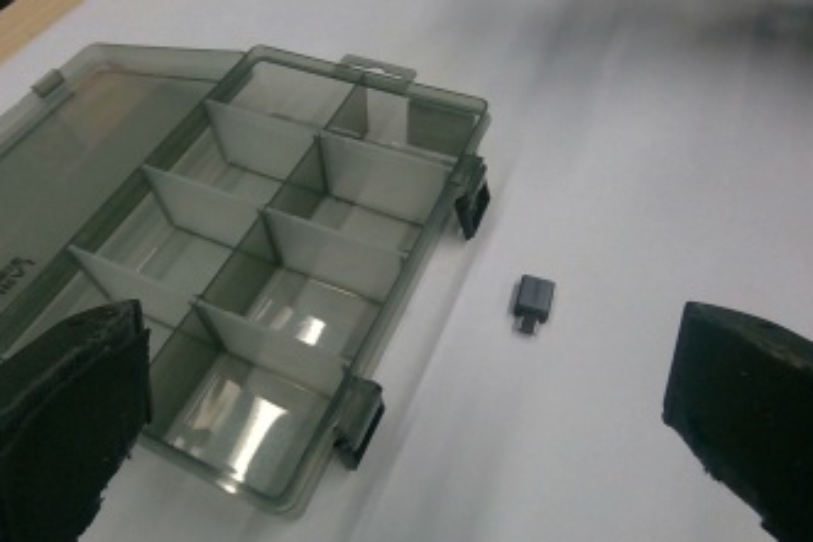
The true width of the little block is 0.016 m.
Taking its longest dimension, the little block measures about 0.025 m.
